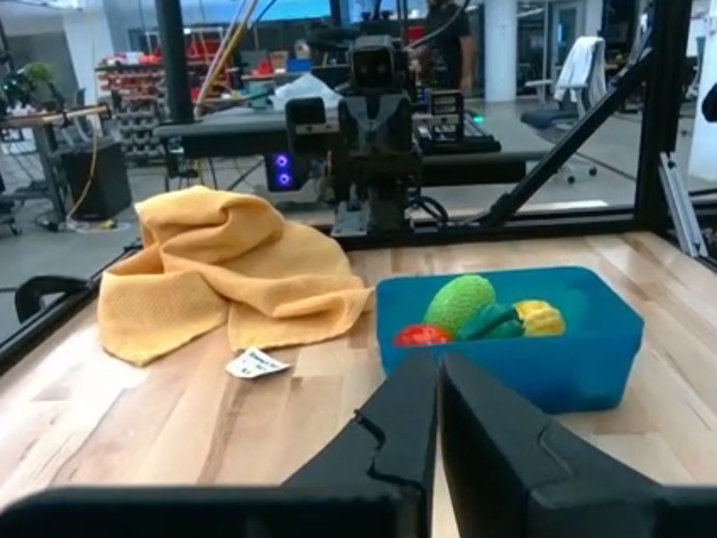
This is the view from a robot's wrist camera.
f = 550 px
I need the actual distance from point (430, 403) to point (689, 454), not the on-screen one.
Straight line: 0.355 m.

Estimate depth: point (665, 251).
0.678 m or so.

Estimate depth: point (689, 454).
Depth: 0.348 m.

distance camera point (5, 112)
Close to 3.823 m.

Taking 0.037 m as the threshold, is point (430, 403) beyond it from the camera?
yes

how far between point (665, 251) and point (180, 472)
Somewhere around 0.617 m.

